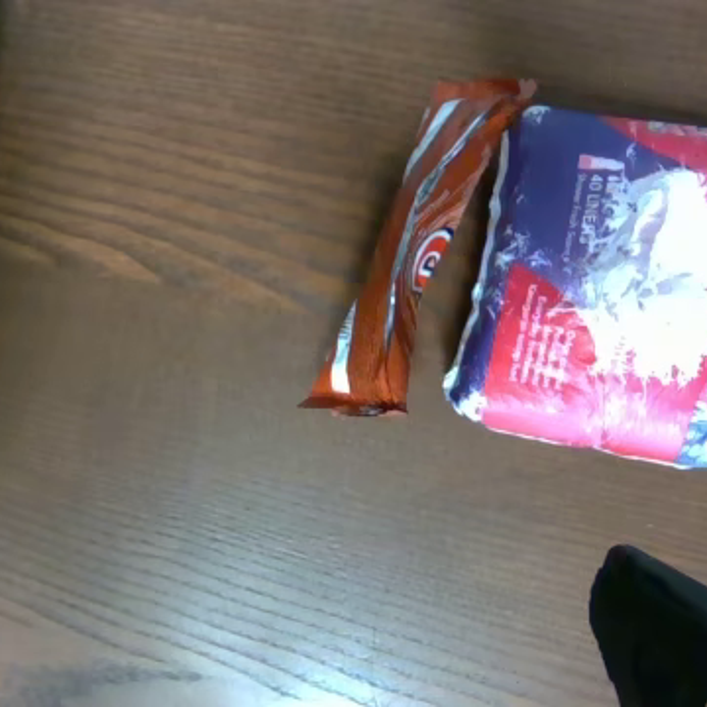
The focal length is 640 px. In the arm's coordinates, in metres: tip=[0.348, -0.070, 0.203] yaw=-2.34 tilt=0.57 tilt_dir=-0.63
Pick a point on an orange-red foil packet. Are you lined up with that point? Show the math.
Orange-red foil packet: at (474, 108)
Spot straight below the gripper: (324, 474)
Error right in the image: about 0.068 m
Error up in the image: about 0.166 m
Image right, in the arm's axes = (cos(yaw), sin(yaw)) = (cos(-2.34), sin(-2.34)) = (-0.696, -0.718)
Image up, in the arm's axes = (-sin(yaw), cos(yaw)) = (0.718, -0.696)
Move = error right * image right + error up * image up = 0.068 * (-0.696, -0.718) + 0.166 * (0.718, -0.696) = (0.072, -0.164) m
New position = tip + move = (0.348, -0.070) + (0.072, -0.164) = (0.420, -0.234) m
Distance to move = sqrt(0.072^2 + (-0.164)^2) = 0.179 m
Lined up (within 0.02 m)? 0.179 >= 0.02, so no
